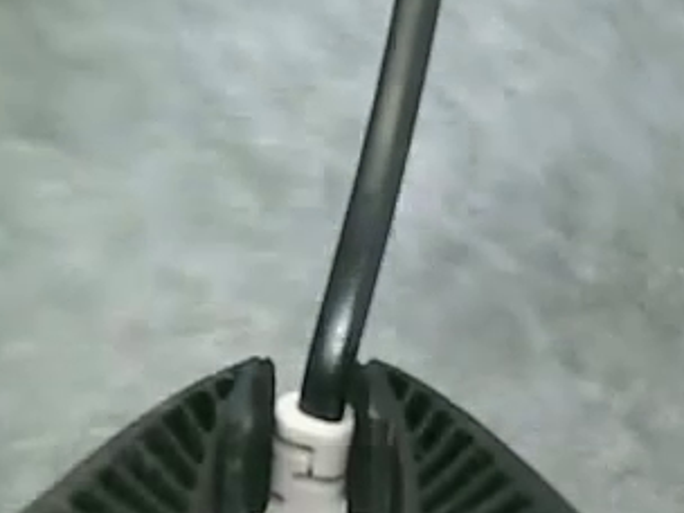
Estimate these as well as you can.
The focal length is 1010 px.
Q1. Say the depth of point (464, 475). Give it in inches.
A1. It's 4.3 inches away.

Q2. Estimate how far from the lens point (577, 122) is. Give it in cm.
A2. Roughly 25.0 centimeters from the viewpoint.

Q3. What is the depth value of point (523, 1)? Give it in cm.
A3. Depth: 24.5 centimeters.

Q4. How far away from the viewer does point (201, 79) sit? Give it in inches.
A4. Somewhere near 9.4 inches.

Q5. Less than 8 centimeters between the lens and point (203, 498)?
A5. No

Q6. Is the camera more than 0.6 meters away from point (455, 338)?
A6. No

